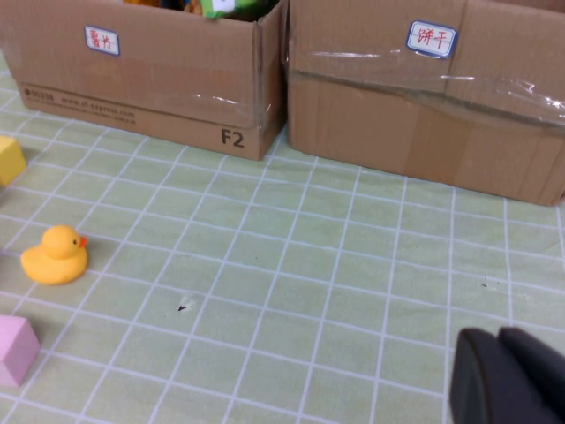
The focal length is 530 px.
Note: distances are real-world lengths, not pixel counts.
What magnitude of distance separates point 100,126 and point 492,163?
0.422m

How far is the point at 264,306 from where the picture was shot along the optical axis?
43.5 centimetres

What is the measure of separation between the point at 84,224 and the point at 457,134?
356 millimetres

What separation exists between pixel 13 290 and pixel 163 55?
0.251 meters

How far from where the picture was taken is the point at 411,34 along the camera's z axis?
444 mm

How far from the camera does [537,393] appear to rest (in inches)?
3.45

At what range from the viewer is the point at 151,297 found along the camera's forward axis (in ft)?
1.446

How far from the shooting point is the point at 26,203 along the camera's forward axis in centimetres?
52.1

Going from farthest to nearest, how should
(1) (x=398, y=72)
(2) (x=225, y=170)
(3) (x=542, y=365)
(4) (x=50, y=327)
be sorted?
(2) (x=225, y=170)
(1) (x=398, y=72)
(4) (x=50, y=327)
(3) (x=542, y=365)

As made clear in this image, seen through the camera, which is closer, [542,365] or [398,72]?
[542,365]

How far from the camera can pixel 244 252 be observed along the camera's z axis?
18.81 inches

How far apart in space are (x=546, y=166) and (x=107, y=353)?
16.09 inches

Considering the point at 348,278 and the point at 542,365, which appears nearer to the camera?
the point at 542,365

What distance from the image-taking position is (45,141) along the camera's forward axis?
0.593 m

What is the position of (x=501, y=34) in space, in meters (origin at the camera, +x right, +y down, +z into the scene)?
(0.171, -0.147, 0.419)

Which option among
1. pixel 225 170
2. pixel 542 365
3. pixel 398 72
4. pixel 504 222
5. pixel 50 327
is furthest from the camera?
pixel 225 170

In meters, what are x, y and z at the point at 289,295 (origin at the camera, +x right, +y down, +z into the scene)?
(0.007, 0.059, 0.443)

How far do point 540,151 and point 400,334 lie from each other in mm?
213

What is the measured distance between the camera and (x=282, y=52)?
51.1 centimetres

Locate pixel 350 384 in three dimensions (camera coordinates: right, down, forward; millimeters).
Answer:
(50, 115, 386)

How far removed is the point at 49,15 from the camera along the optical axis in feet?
1.744

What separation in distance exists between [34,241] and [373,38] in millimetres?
348
